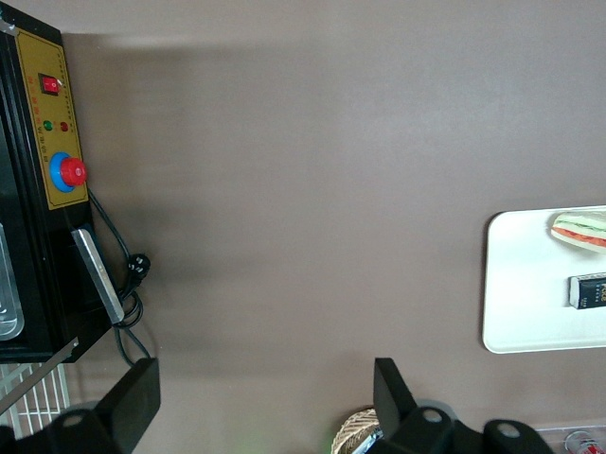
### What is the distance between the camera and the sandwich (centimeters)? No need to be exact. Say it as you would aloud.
fifty-six centimetres

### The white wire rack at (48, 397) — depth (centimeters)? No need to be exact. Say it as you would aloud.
sixty-five centimetres

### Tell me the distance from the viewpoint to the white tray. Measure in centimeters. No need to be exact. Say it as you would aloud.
sixty-three centimetres

